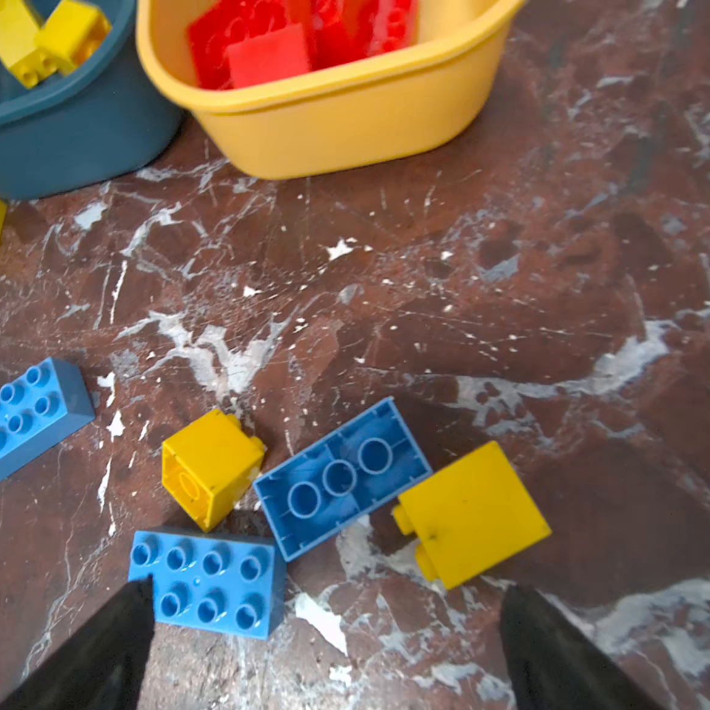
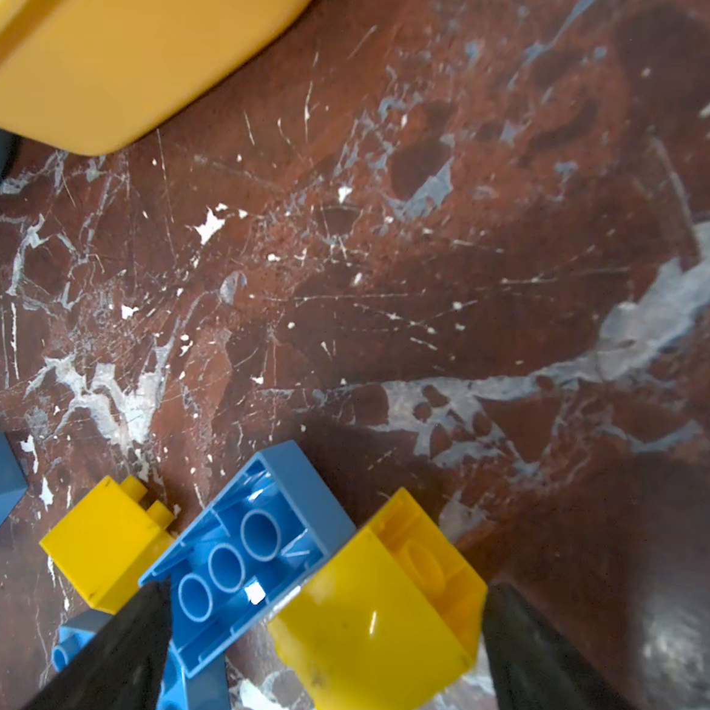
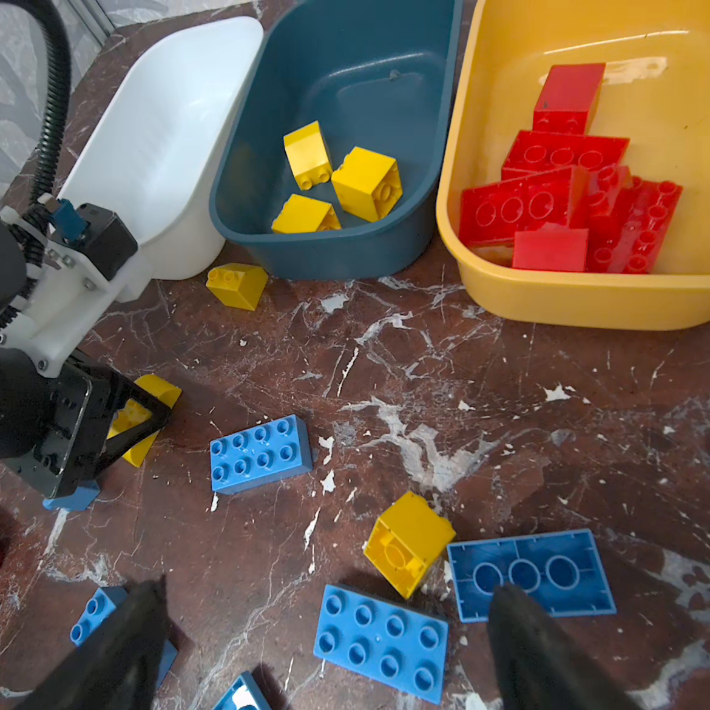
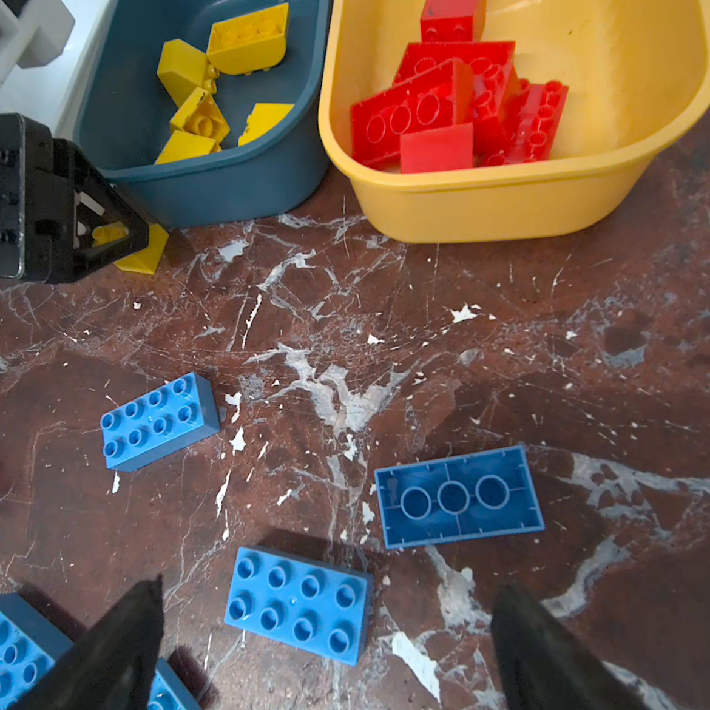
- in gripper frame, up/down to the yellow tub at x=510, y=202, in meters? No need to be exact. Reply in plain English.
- For the arm to point straight at the yellow tub at x=510, y=202, its up/down shift in the gripper's own frame is 0.07 m up.
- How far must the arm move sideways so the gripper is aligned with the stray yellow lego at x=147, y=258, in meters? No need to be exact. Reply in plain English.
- The side-to-side move that centers the gripper on the stray yellow lego at x=147, y=258 is 0.12 m left.
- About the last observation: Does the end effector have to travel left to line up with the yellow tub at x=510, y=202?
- Nope
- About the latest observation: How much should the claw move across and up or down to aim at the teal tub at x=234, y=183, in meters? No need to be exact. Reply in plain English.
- The lateral and vertical move bringing the gripper in line with the teal tub at x=234, y=183 is 0.05 m left and 0.07 m up.
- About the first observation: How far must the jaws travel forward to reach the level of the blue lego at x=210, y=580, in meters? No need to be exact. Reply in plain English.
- The fingertips would draw even with the blue lego at x=210, y=580 after a forward move of 0.05 m.
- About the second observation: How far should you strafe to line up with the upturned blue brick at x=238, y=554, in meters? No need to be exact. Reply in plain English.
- For the fingers to line up with the upturned blue brick at x=238, y=554, the hand should shift 0.02 m left.
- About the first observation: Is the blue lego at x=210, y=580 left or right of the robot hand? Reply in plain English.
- To center on the blue lego at x=210, y=580, the arm must translate left.
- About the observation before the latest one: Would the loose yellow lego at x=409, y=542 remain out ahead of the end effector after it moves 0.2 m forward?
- Nope
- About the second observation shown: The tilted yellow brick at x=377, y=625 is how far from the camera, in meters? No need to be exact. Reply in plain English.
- As far as I can tell, the tilted yellow brick at x=377, y=625 is 0.09 m from the camera.
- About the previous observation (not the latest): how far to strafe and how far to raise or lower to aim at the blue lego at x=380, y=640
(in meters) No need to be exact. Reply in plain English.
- To line the gripper up with the blue lego at x=380, y=640, it should move 0.03 m right and 0.12 m down.
